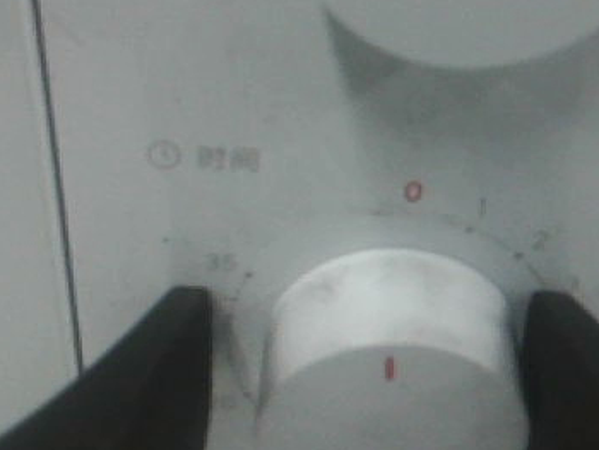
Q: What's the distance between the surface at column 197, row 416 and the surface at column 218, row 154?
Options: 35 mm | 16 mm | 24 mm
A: 35 mm
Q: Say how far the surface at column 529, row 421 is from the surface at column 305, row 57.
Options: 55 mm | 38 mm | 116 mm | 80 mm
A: 55 mm
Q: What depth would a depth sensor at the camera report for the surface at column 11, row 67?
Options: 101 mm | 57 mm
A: 101 mm
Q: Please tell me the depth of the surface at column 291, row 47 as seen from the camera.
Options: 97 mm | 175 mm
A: 97 mm
